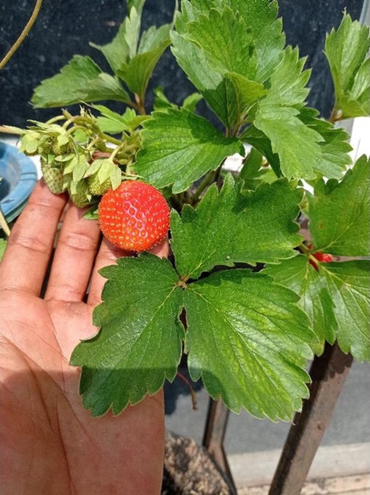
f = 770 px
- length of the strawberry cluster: 7.0 centimeters
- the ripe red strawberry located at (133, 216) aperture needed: 3.0 centimeters
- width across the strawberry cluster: 3.7 centimeters
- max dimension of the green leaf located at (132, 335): 6.5 centimeters
